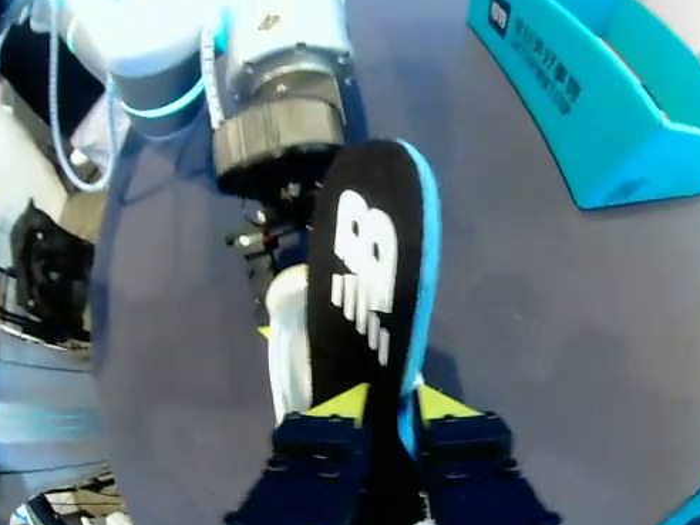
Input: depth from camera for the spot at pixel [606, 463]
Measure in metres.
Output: 0.150 metres
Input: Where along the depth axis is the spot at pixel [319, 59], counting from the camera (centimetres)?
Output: 15.8 centimetres
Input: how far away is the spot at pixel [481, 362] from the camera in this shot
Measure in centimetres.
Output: 21.2 centimetres
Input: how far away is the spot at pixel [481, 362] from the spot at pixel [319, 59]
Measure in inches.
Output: 9.8 inches
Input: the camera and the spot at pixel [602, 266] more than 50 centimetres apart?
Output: No
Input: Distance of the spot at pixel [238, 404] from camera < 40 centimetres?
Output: Yes
